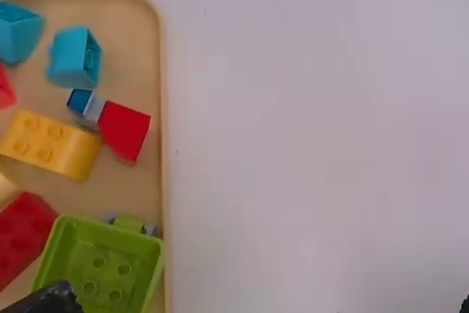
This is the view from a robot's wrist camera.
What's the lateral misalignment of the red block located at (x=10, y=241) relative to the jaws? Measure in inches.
Left: 6.4 in
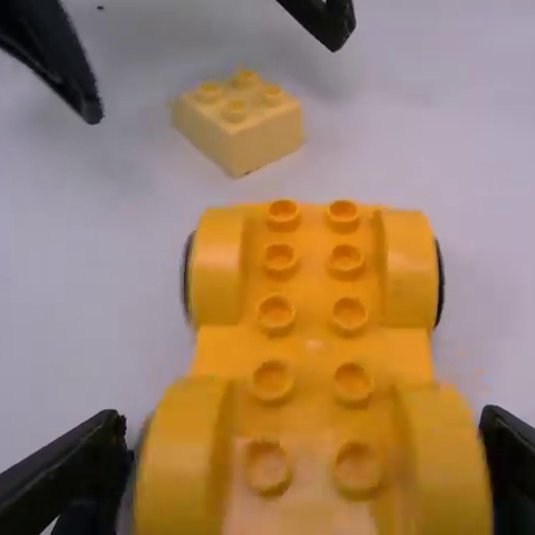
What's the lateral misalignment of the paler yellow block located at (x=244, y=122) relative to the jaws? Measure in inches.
Left: 0.8 in
